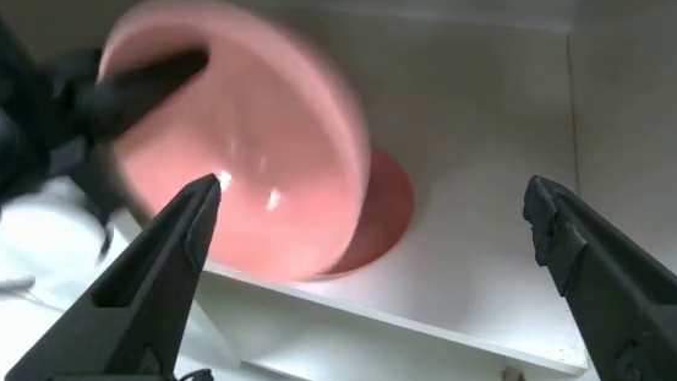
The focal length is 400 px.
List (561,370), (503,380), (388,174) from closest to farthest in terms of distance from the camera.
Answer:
(561,370)
(388,174)
(503,380)

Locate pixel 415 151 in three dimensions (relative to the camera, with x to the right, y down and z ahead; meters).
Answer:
(0.078, -0.038, 0.393)

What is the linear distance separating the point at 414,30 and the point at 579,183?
0.29m

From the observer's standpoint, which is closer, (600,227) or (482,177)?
(600,227)

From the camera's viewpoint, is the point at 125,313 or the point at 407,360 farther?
the point at 407,360

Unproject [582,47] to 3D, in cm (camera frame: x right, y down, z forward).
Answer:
(28.7, -16.9, 45.7)

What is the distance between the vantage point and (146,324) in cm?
7.6

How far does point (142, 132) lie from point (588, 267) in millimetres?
244

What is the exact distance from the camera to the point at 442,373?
0.51 metres

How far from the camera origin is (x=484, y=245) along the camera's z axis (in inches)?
12.74

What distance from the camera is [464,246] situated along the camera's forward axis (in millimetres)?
325

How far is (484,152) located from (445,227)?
96mm

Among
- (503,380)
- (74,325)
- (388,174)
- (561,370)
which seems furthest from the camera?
(503,380)

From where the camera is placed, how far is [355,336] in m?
0.56

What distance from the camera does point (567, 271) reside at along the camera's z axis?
97 millimetres

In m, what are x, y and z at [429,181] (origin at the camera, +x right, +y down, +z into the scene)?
(0.086, -0.007, 0.369)

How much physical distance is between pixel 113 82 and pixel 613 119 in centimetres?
36.6

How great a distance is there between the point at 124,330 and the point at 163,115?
205 mm

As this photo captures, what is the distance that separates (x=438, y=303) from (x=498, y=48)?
0.33m

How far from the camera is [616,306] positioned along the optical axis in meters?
0.08

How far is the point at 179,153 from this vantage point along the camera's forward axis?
0.26 meters

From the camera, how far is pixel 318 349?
0.55 m

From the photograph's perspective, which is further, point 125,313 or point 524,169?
point 524,169
